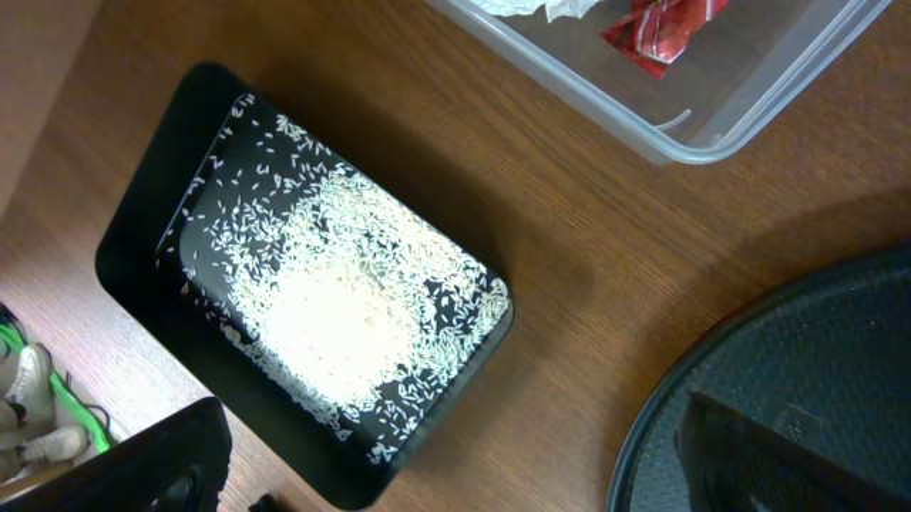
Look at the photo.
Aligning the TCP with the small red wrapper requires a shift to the right.
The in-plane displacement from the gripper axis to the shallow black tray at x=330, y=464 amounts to 87 mm to the left and 195 mm down.
